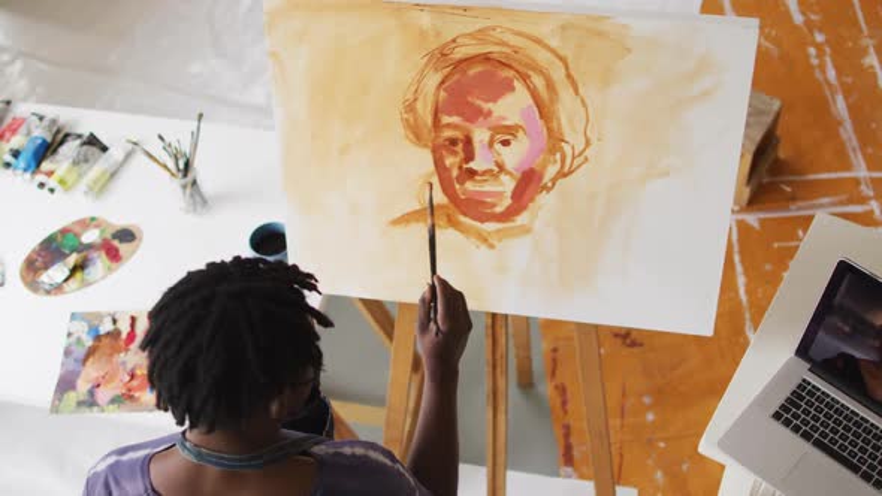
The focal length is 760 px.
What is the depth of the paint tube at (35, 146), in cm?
191.4
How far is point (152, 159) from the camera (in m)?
1.765
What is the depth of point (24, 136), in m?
1.961
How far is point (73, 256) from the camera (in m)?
1.746
